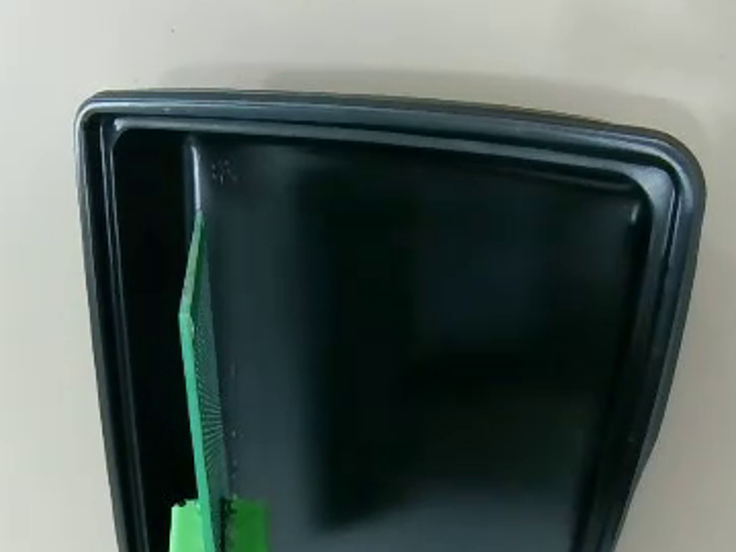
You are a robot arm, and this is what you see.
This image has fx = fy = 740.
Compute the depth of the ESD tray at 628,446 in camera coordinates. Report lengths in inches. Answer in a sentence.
That's 5.0 inches.
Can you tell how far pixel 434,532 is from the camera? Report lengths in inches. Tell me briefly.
Approximately 7.3 inches.
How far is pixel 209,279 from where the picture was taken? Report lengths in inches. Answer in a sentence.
The camera is 7.8 inches from pixel 209,279.
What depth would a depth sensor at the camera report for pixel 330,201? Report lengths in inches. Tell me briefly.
Depth: 6.9 inches.
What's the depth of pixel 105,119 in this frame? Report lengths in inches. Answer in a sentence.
It's 6.5 inches away.
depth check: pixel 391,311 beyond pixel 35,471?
no
